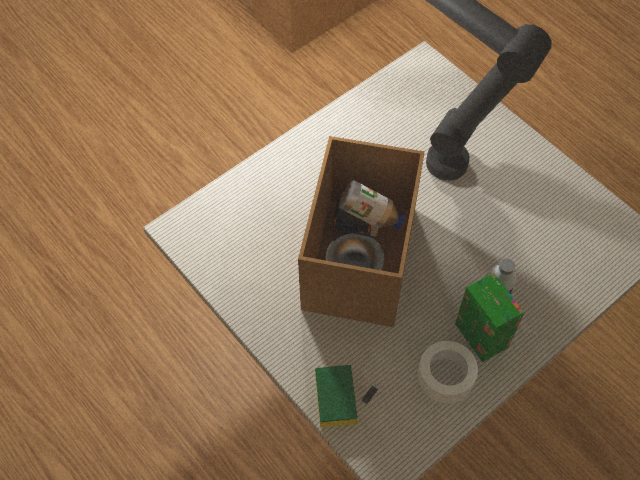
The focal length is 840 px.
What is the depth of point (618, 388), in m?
2.39
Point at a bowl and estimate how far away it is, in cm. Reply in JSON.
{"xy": [356, 251], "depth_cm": 185.8}
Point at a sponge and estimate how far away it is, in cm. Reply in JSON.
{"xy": [335, 396], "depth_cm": 165.6}
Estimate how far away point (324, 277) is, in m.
1.65
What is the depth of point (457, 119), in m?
1.80
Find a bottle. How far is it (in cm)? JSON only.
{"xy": [370, 206], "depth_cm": 172.3}
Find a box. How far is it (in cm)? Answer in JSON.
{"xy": [488, 317], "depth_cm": 159.9}
